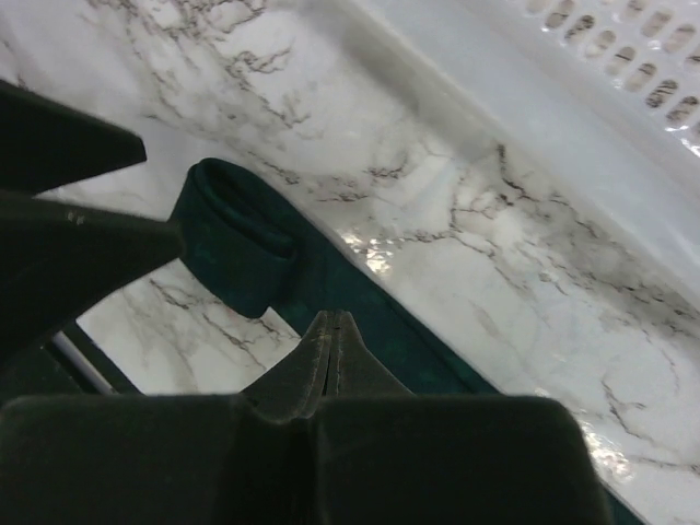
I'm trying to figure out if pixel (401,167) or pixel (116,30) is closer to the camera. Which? pixel (401,167)
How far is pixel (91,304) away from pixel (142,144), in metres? 0.073
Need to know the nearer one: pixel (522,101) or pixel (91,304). pixel (91,304)
